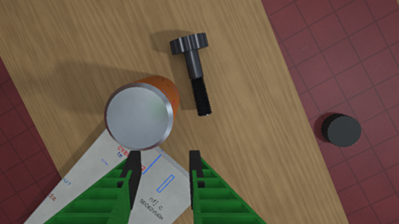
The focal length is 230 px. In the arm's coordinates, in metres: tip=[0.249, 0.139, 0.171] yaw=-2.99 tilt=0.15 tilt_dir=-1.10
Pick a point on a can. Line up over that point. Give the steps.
Can: at (142, 112)
Spot straight below the gripper: (180, 103)
Error right in the picture: about -0.029 m
Error up in the picture: about 0.014 m (measured in the arm's xy plane; from this camera angle, the point appears below the landing spot)
Picture right, in the arm's axes = (cos(yaw), sin(yaw)) = (cos(-2.99), sin(-2.99)) = (-0.989, -0.151)
Picture up, in the arm's axes = (-sin(yaw), cos(yaw)) = (0.151, -0.989)
Move = error right * picture right + error up * picture up = -0.029 * (-0.989, -0.151) + 0.014 * (0.151, -0.989) = (0.031, -0.009) m
Target = tip + move = (0.249, 0.139) + (0.031, -0.009) = (0.280, 0.130) m
Distance to move = sqrt(0.031^2 + (-0.009)^2) = 0.032 m
Lined up to begin with (within 0.02 m)? 0.032 >= 0.02, so no
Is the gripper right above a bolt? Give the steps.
Bolt: at (194, 67)
Spot straight below the gripper: (180, 103)
Error right in the picture: about 0.019 m
Error up in the picture: about 0.052 m
Picture right, in the arm's axes = (cos(yaw), sin(yaw)) = (cos(-2.99), sin(-2.99)) = (-0.989, -0.151)
Picture up, in the arm's axes = (-sin(yaw), cos(yaw)) = (0.151, -0.989)
Move = error right * picture right + error up * picture up = 0.019 * (-0.989, -0.151) + 0.052 * (0.151, -0.989) = (-0.011, -0.054) m
Target = tip + move = (0.249, 0.139) + (-0.011, -0.054) = (0.238, 0.085) m
Distance to move = sqrt((-0.011)^2 + (-0.054)^2) = 0.055 m
Lined up (within 0.02 m)? 0.055 >= 0.02, so no
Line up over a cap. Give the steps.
Cap: at (341, 129)
Spot straight below the gripper: (180, 103)
Error right in the picture: about 0.213 m
Error up in the picture: about -0.032 m
Picture right, in the arm's axes = (cos(yaw), sin(yaw)) = (cos(-2.99), sin(-2.99)) = (-0.989, -0.151)
Picture up, in the arm's axes = (-sin(yaw), cos(yaw)) = (0.151, -0.989)
Move = error right * picture right + error up * picture up = 0.213 * (-0.989, -0.151) + (-0.032) * (0.151, -0.989) = (-0.215, -0.001) m
Target = tip + move = (0.249, 0.139) + (-0.215, -0.001) = (0.034, 0.138) m
Distance to move = sqrt((-0.215)^2 + (-0.001)^2) = 0.215 m
Lined up to begin with (within 0.02 m)? 0.215 >= 0.02, so no
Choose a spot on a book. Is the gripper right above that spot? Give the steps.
Book: at (151, 198)
Spot straight below the gripper: (180, 103)
Error right in the picture: about -0.043 m
Error up in the picture: about -0.136 m
Picture right, in the arm's axes = (cos(yaw), sin(yaw)) = (cos(-2.99), sin(-2.99)) = (-0.989, -0.151)
Picture up, in the arm's axes = (-sin(yaw), cos(yaw)) = (0.151, -0.989)
Move = error right * picture right + error up * picture up = -0.043 * (-0.989, -0.151) + (-0.136) * (0.151, -0.989) = (0.022, 0.141) m
Target = tip + move = (0.249, 0.139) + (0.022, 0.141) = (0.271, 0.280) m
Distance to move = sqrt(0.022^2 + 0.141^2) = 0.143 m
Lined up (within 0.02 m)? 0.143 >= 0.02, so no
